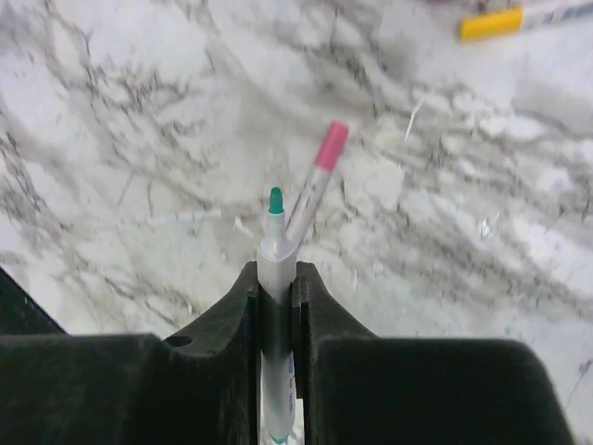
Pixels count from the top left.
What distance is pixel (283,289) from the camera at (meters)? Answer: 0.119 m
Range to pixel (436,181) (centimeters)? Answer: 22.4 cm
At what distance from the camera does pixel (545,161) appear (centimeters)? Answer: 20.8 cm
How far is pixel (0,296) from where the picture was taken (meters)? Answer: 0.323 m
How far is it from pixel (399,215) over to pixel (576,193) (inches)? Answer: 3.9 in
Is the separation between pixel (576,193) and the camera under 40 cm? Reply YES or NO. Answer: YES
